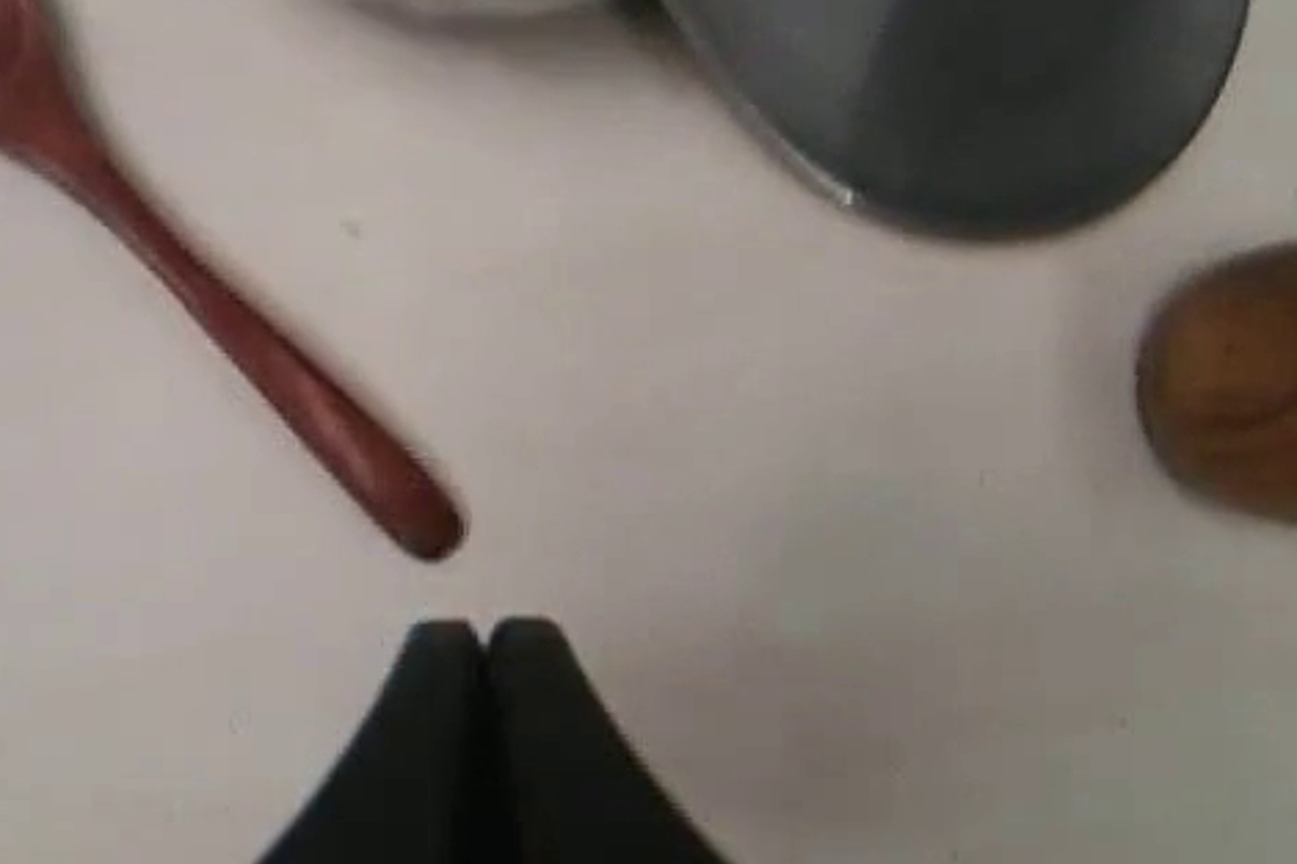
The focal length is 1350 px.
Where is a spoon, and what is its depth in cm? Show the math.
Position in the image: (1248, 357)
Opposite edges: (1247, 255), (1247, 509)
Size in the image = 509 - 255 = 254 px
Real size: about 6.4 cm
Distance from the camera = focal length * real size / size in the image = 1350 * 6.4 / 254 = 34.0 cm
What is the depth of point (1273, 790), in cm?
38.5
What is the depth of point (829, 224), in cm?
33.6
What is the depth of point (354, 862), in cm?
7.9
